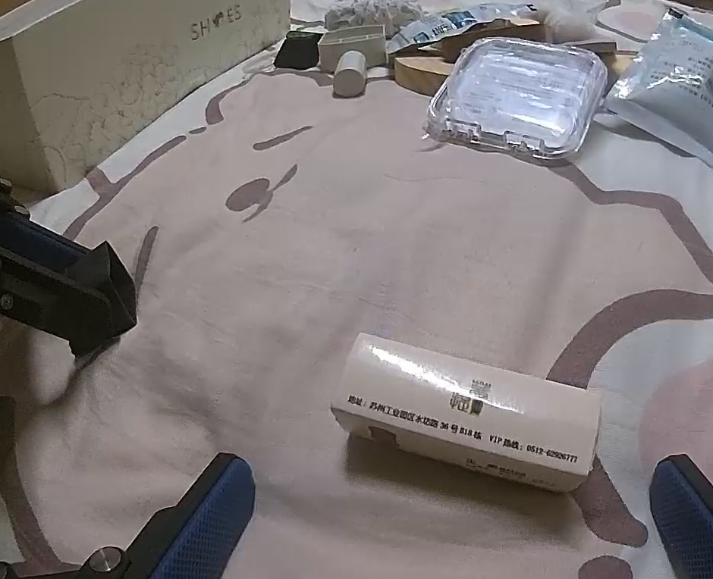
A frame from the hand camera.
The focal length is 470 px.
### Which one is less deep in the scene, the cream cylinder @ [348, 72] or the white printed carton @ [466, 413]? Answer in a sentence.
It's the white printed carton.

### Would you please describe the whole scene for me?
A robot gripper is over a pale pink and white fabric printed with a cartoon animal face. A small white carton with Chinese writing lies in front of it, and a large box marked "SHOES" is at the upper left. Along the back are a clear plastic container, a pale blue packet and other small items.

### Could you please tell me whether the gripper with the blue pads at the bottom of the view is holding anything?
No, its blue-padded fingers are open and not holding anything.

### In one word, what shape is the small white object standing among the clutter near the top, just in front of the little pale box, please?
Cylinder

